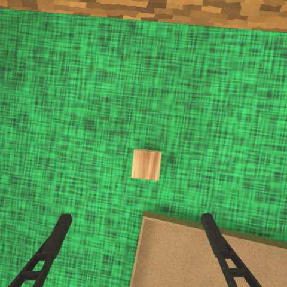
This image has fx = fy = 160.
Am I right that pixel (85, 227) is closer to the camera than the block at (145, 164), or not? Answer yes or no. No.
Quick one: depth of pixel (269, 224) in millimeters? 152 millimetres.
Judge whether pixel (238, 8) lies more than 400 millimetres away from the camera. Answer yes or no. Yes.
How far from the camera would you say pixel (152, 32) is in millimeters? 160 millimetres.
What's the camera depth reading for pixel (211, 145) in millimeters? 156 millimetres.
